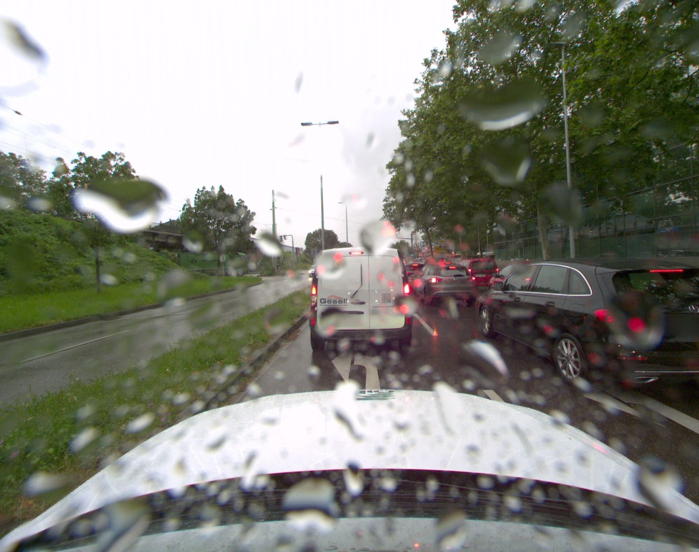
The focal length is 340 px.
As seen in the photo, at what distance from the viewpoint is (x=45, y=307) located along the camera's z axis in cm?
1420

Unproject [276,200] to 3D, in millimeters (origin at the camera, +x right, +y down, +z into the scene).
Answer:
(-11159, -11605, 53281)

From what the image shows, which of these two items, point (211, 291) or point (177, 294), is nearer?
point (177, 294)

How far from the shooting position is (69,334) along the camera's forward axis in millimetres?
11863

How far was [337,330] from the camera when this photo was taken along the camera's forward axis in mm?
5642

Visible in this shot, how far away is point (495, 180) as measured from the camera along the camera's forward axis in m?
19.7

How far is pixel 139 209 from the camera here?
18.4 metres

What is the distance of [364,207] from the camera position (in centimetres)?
551

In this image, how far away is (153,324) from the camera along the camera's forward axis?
420 inches

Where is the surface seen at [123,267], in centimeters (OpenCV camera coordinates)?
(-1675, -67, 2636)

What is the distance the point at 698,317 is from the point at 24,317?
15854 mm

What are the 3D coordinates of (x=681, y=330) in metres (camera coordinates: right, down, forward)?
(3.42, 0.55, 3.45)

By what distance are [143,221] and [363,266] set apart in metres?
18.7

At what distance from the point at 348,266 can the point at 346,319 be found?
852mm

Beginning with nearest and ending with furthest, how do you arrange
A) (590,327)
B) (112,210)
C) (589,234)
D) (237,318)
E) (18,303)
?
(590,327), (237,318), (18,303), (112,210), (589,234)

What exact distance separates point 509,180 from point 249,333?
15355 millimetres

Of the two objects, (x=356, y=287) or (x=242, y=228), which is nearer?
(x=356, y=287)

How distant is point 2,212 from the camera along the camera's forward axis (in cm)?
2481

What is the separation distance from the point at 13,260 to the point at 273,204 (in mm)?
35707

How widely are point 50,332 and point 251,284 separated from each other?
18.9m

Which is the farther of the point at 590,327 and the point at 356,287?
the point at 356,287

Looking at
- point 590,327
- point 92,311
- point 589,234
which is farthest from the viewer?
point 589,234

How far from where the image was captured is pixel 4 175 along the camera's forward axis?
61664 millimetres
